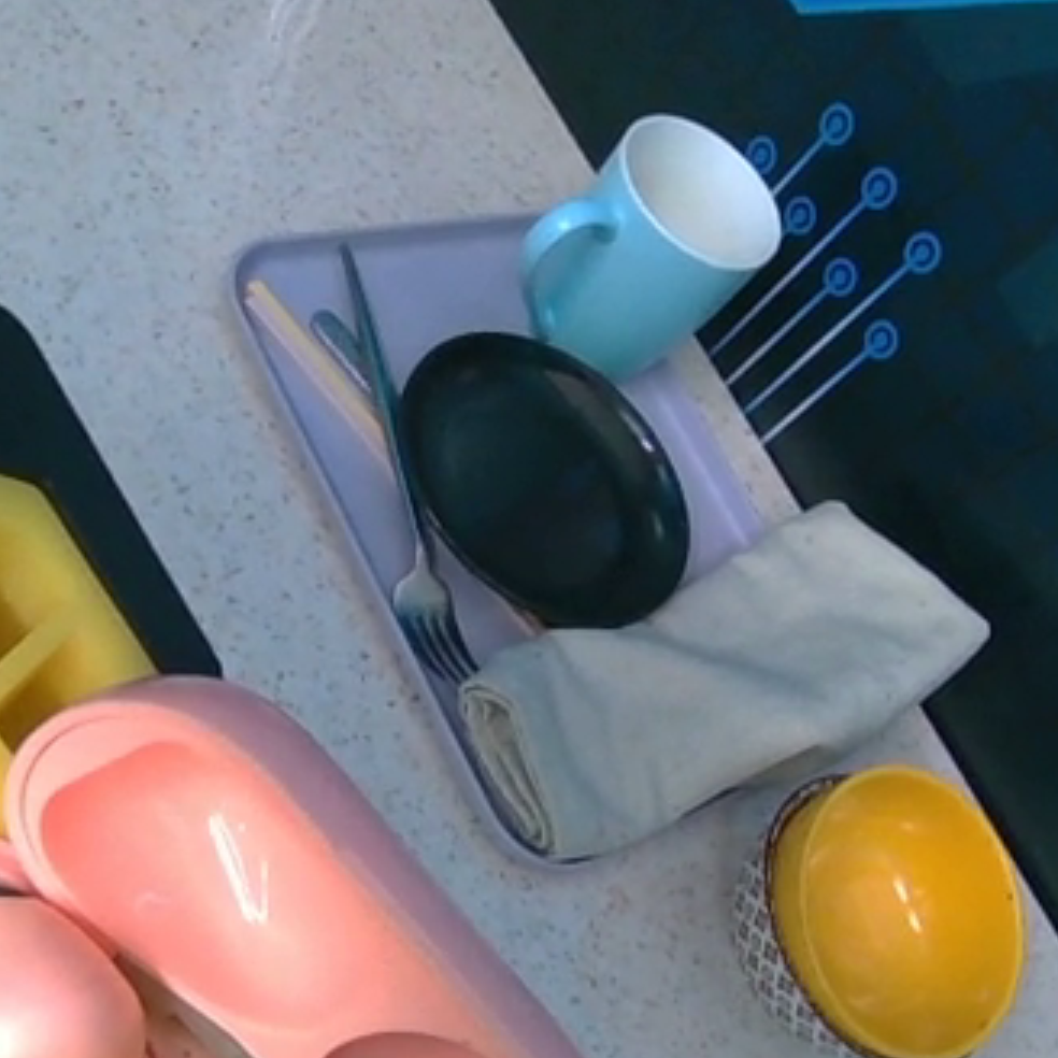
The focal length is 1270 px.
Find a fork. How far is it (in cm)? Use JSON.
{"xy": [420, 595], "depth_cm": 51.8}
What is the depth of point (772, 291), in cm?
63.7
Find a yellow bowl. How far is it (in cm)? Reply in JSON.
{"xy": [888, 914], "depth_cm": 51.2}
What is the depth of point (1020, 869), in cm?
62.9
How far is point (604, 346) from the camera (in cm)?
58.5
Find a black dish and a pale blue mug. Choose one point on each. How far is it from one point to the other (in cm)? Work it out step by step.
Black dish: pixel (540, 482), depth ≈ 56.3 cm
Pale blue mug: pixel (656, 224), depth ≈ 52.0 cm
Offset across the image ≈ 10.8 cm
Depth offset = 56.3 - 52.0 = 4.3 cm
Distance = √(offset across the image² + depth offset²) = √(10.8² + 4.3²) = 11.6 cm
